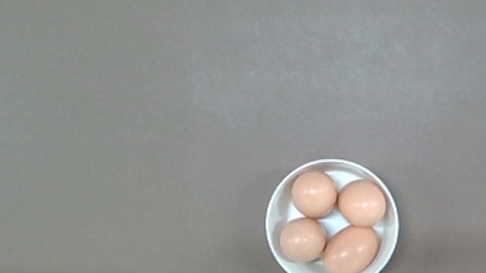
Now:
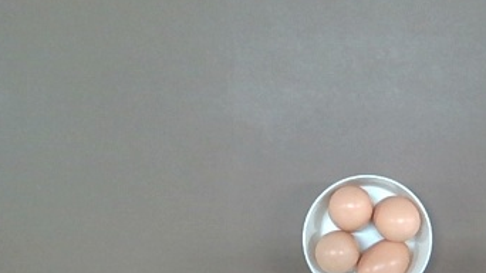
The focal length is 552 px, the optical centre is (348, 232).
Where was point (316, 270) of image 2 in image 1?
[281, 259]
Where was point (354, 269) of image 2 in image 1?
[320, 256]
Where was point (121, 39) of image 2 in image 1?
[76, 29]
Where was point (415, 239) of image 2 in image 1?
[383, 223]
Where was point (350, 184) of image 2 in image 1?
[313, 169]
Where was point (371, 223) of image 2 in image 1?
[336, 209]
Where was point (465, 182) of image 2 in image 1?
[433, 164]
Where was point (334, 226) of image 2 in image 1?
[299, 213]
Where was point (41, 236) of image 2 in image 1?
[6, 234]
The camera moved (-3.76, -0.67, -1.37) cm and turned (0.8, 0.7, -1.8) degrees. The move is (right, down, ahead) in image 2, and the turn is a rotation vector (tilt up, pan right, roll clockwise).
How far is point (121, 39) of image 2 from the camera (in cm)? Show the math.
In image 1: (76, 29)
Lens distortion: small
Corrected for the turn = (76, 29) rotated by (-0.8, -0.7, 1.8) degrees = (75, 28)
Disparity in x = 75 - 121 = -46 px
Pixels from centre = 75 - 348 = -273 px
Depth = (focal length × move right - pixels from centre × move ahead) / disparity = (552 × (-3.76) - (-273) × (-1.37)) / (-46) = (-2075.52 - 374.01) / (-46) = -2449.53 / (-46) = 53.3 cm
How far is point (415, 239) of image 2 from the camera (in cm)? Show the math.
In image 1: (383, 223)
Lens distortion: small
Corrected for the turn = (383, 223) rotated by (-0.8, -0.7, 1.8) degrees = (376, 232)
Disparity in x = 376 - 415 = -39 px
Pixels from centre = 376 - 348 = 28 px
Depth = (focal length × move right - pixels from centre × move ahead) / disparity = (552 × (-3.76) - 28 × (-1.37)) / (-39) = (-2075.52 - (-38.36)) / (-39) = -2037.16 / (-39) = 52.2 cm
